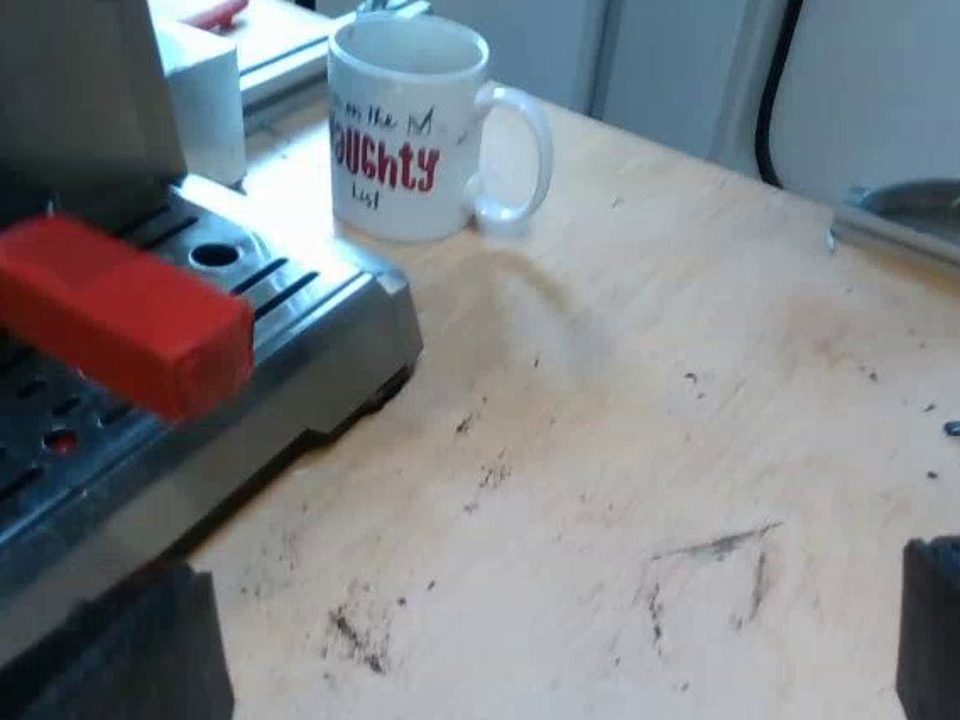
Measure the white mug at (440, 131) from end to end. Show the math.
True size ≈ 11.8 cm
Opposite edges: (437, 17), (444, 235)
Size in pixels = sqrt((444 - 437)^2 + (235 - 17)^2) = 218 px
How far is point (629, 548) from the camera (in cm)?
40.7
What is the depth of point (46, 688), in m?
0.09
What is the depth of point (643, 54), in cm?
133.0
